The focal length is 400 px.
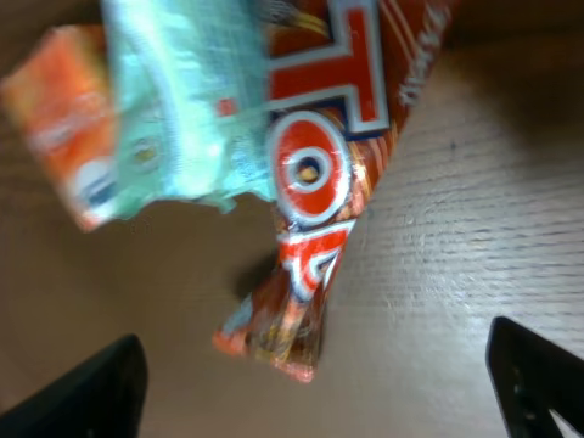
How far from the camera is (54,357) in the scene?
0.309m

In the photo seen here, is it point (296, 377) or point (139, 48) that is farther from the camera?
point (296, 377)

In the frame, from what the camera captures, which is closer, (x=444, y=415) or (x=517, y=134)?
(x=517, y=134)

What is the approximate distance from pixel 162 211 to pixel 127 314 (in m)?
0.086

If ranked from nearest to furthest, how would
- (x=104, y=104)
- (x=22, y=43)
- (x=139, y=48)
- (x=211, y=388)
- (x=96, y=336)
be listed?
(x=139, y=48), (x=104, y=104), (x=22, y=43), (x=211, y=388), (x=96, y=336)

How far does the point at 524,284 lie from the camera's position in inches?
5.32

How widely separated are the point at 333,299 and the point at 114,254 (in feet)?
0.438

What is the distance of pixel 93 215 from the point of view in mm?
174

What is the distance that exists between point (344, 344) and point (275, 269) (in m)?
0.047

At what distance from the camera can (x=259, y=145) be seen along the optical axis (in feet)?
0.413

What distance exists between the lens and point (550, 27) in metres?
0.107

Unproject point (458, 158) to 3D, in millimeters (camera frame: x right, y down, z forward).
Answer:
(56, -20, 130)

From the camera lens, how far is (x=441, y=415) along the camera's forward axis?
0.561 ft

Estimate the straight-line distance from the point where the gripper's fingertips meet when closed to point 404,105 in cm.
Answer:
6.8

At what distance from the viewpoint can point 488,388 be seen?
156 mm

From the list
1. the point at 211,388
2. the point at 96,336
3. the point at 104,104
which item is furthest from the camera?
the point at 96,336

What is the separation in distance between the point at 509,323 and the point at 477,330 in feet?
0.228

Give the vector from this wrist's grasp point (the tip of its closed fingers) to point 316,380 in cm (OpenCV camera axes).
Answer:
(0.9, 4.6, 10.1)

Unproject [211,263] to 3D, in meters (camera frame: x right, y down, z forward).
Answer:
(-0.040, 0.022, 0.198)

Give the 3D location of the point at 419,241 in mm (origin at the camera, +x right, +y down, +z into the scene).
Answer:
(48, 8, 147)

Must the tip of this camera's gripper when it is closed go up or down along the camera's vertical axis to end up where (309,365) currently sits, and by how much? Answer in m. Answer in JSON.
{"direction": "down", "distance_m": 0.033}

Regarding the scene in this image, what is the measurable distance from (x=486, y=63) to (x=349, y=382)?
147 millimetres

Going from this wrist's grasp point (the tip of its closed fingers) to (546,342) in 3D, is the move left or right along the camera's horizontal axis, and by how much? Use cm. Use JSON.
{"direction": "right", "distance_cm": 4.8}

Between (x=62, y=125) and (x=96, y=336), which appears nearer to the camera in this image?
(x=62, y=125)

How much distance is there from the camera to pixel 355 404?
19.1 cm

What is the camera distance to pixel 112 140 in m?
0.155

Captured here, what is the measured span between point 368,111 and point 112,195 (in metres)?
0.115
